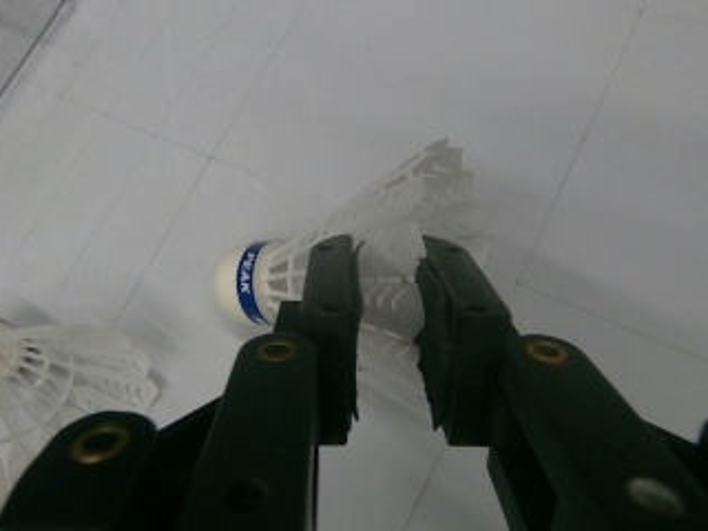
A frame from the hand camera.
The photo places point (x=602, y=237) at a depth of 14.2 centimeters.
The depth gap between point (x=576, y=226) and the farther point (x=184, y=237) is 3.1 centimeters.
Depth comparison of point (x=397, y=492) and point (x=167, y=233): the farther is point (x=167, y=233).
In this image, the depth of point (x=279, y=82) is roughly 18.6 centimeters.
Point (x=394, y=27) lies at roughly 18.1 centimeters from the camera.
